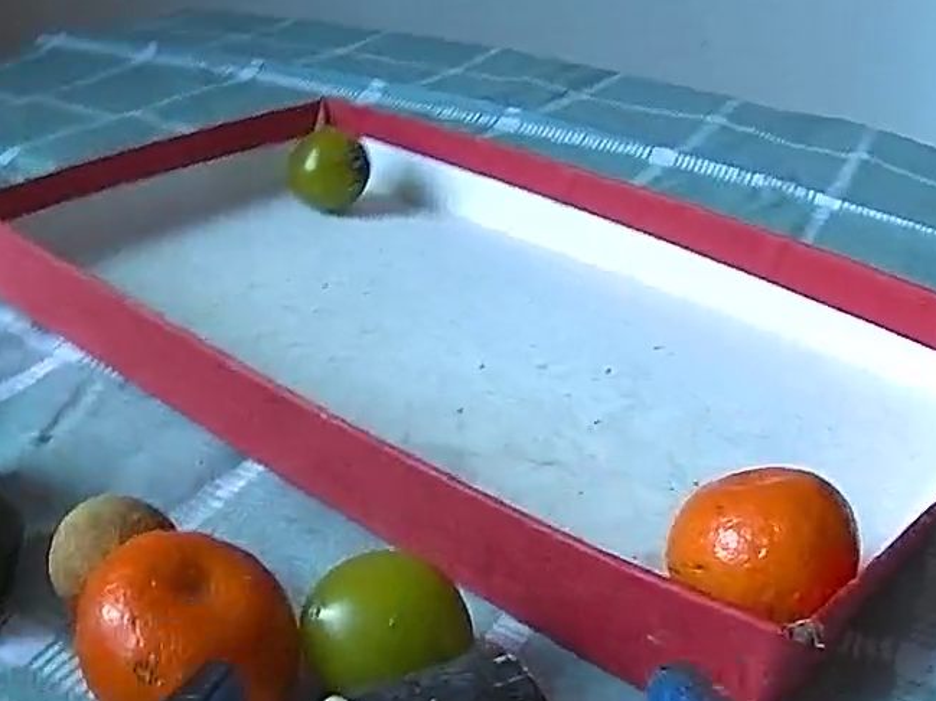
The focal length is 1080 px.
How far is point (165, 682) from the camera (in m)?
0.191
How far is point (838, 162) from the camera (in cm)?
57.9
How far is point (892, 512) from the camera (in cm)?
29.0
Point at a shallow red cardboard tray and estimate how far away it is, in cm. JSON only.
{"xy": [606, 606], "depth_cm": 22.3}
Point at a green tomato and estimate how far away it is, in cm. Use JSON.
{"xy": [382, 612], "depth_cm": 20.8}
